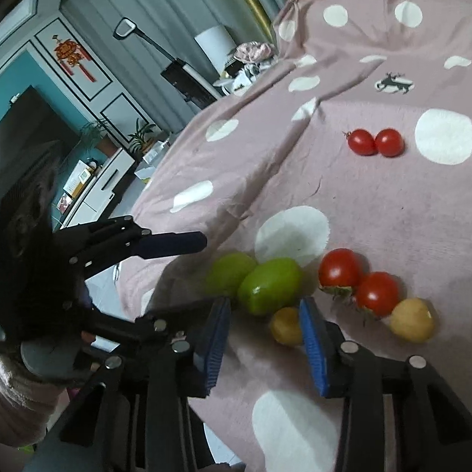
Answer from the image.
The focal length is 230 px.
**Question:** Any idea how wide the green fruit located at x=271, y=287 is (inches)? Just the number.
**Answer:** 1.3

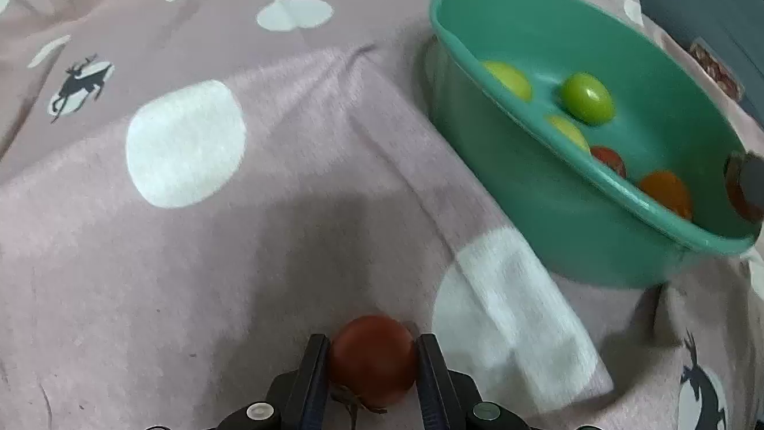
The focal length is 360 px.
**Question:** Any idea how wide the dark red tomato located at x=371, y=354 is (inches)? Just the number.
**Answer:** 1.2

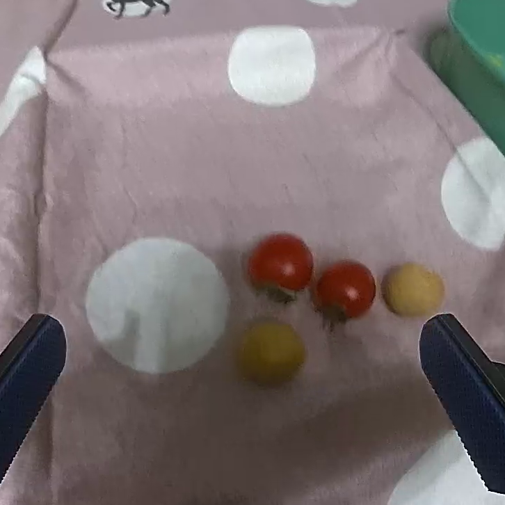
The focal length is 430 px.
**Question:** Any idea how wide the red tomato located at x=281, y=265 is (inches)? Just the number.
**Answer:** 1.1

